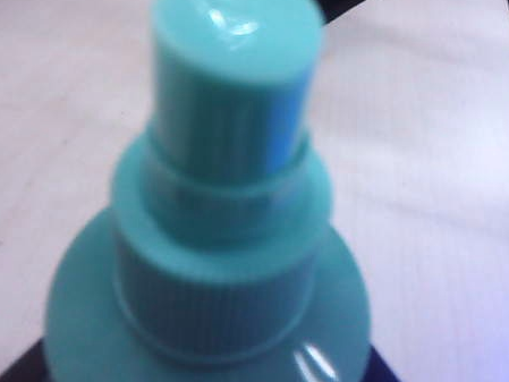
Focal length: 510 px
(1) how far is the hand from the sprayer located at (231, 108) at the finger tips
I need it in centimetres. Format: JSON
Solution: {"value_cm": 5.5}
